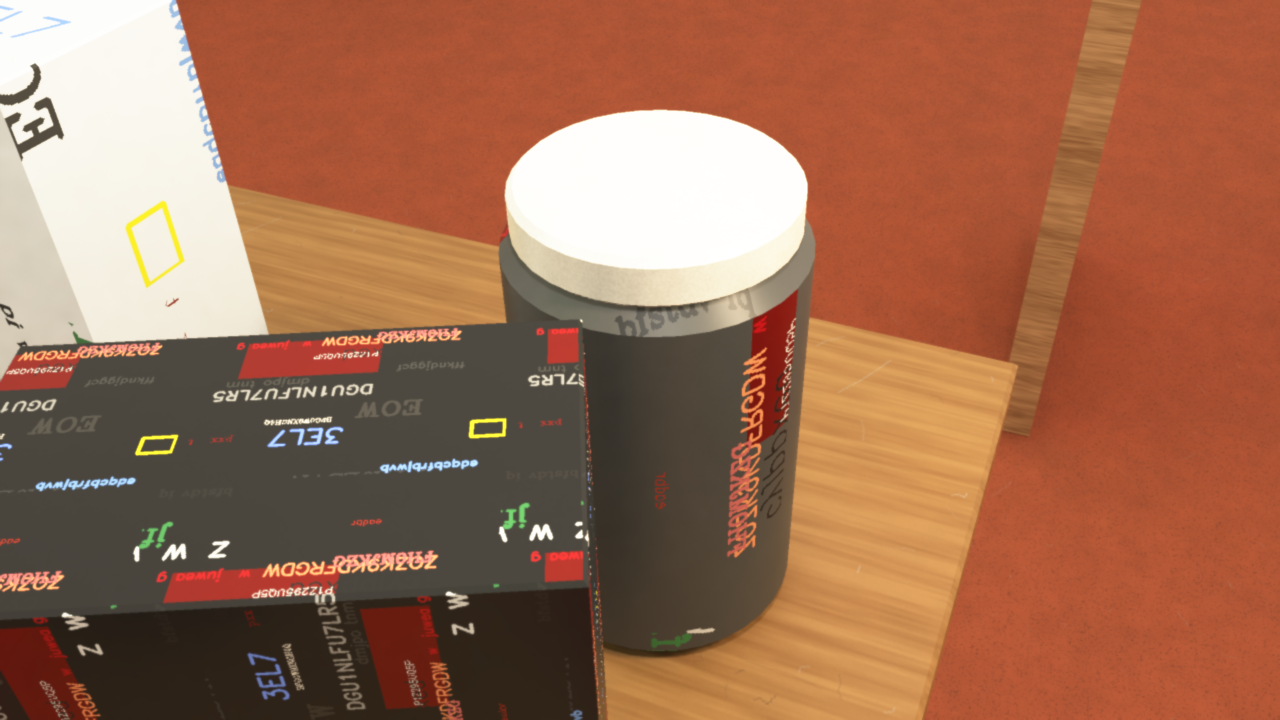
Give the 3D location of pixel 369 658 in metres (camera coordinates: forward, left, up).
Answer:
(0.177, 0.041, -0.045)

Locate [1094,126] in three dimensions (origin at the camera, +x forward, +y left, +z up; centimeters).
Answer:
(110.9, -43.2, 22.2)

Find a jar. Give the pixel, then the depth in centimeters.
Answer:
(675, 353), 29.2 centimeters

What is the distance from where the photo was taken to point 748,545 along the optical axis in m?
0.349

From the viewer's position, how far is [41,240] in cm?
30.0

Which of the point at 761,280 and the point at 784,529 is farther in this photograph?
the point at 784,529

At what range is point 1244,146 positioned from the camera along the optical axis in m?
1.879

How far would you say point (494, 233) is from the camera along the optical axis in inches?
67.84

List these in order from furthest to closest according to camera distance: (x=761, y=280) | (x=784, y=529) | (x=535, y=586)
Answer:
1. (x=784, y=529)
2. (x=761, y=280)
3. (x=535, y=586)

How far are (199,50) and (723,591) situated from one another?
2.191m

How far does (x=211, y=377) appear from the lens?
0.208 m

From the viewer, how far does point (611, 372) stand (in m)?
0.298

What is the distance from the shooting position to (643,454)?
0.314 meters

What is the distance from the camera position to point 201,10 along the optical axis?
7.887ft

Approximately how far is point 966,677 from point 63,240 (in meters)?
0.982

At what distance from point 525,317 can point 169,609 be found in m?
0.151

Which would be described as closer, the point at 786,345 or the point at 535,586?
the point at 535,586

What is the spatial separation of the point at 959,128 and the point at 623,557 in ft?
5.736
